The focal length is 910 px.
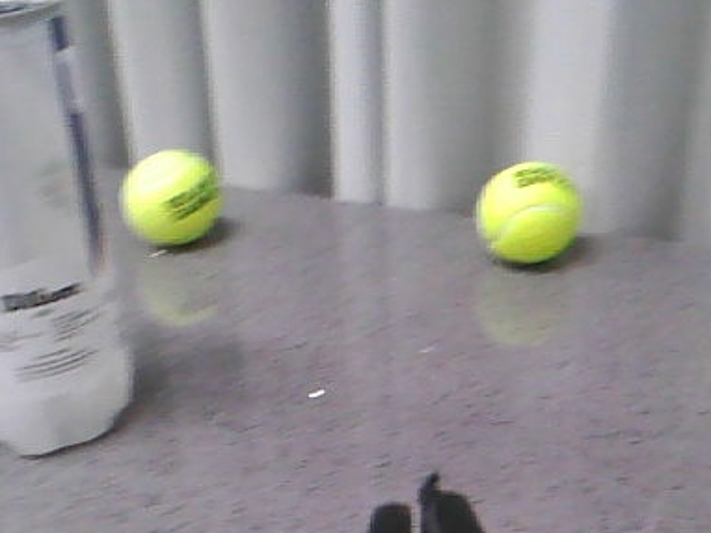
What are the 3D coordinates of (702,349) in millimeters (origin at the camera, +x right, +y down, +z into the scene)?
(198, 47, 514)

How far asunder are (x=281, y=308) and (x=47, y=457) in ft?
0.60

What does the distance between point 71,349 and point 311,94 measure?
1.263ft

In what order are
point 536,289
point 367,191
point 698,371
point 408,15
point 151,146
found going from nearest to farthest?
point 698,371
point 536,289
point 408,15
point 367,191
point 151,146

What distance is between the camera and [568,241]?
62.0 cm

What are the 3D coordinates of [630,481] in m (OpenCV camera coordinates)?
(0.126, 0.098, 0.411)

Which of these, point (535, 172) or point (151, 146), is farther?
point (151, 146)

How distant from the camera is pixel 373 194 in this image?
75.5 cm

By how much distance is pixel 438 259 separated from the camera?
0.65m

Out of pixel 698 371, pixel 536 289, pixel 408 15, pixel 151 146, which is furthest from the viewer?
pixel 151 146

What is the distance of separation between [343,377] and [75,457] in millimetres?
145

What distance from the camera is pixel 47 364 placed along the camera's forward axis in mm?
434

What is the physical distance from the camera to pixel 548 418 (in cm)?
46.0

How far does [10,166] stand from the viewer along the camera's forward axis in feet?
1.29

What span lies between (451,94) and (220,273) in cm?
21.7

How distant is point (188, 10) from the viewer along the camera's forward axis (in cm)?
78.5

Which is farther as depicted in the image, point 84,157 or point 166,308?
point 166,308

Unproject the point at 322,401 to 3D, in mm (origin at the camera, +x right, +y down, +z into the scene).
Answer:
(-17, 72, 488)

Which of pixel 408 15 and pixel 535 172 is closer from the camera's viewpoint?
pixel 535 172

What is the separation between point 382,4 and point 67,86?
1.095 ft

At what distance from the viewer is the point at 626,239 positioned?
2.163ft

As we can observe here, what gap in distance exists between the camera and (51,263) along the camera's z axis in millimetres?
418

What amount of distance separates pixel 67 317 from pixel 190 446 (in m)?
0.09
